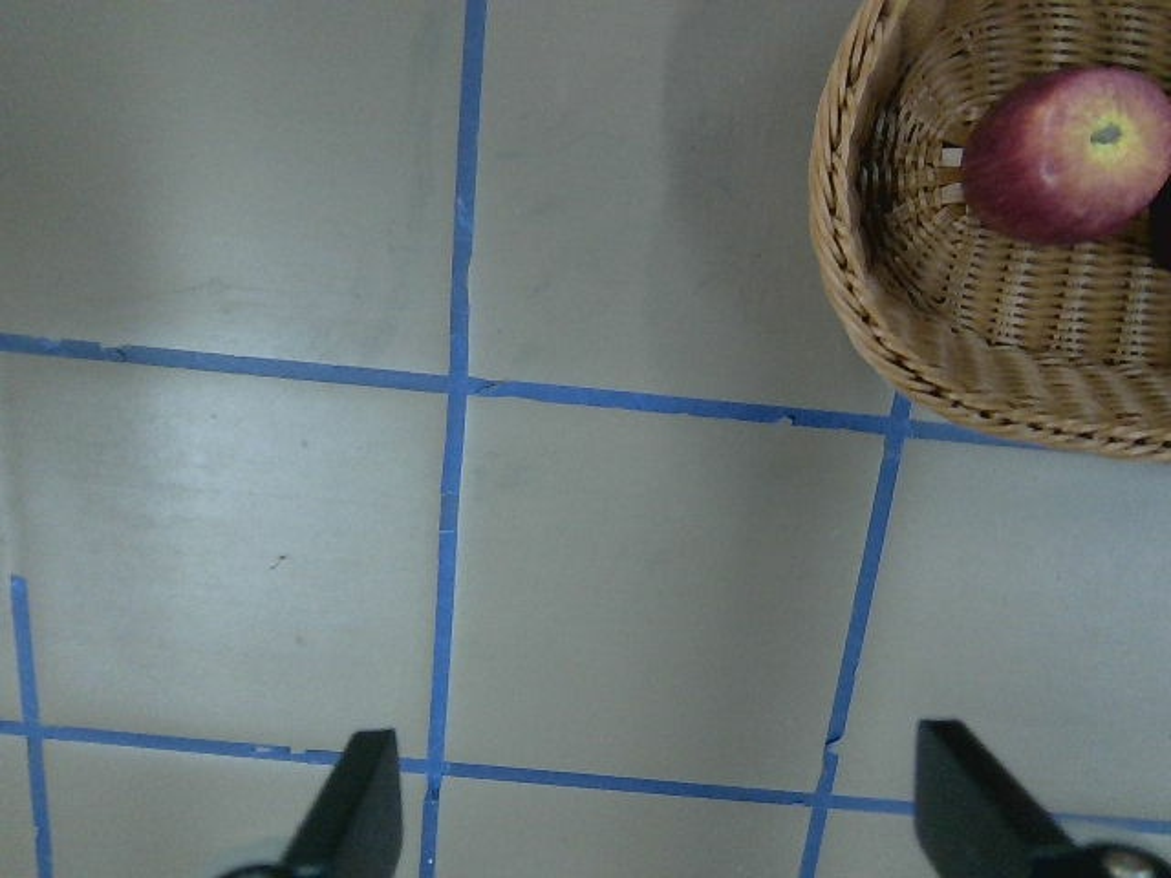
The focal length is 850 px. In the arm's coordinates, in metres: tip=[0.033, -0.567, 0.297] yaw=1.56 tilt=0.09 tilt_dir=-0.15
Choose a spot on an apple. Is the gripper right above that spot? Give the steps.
Apple: pixel (1067, 160)
Where the gripper would land: (618, 435)
Gap right in the image ~ 0.185 m
Gap up in the image ~ 0.128 m
Image right, in the arm's axes = (cos(yaw), sin(yaw)) = (cos(1.56), sin(1.56)) = (0.011, 1.000)
Image up, in the arm's axes = (-sin(yaw), cos(yaw)) = (-1.000, 0.011)
Move = gap right * image right + gap up * image up = 0.185 * (0.011, 1.000) + 0.128 * (-1.000, 0.011) = (-0.126, 0.186) m
Goal = tip + move = (0.033, -0.567) + (-0.126, 0.186) = (-0.093, -0.381) m
Distance to move = sqrt((-0.126)**2 + 0.186**2) = 0.225 m
Lined up (within 0.02 m)? 0.225 >= 0.02, so no
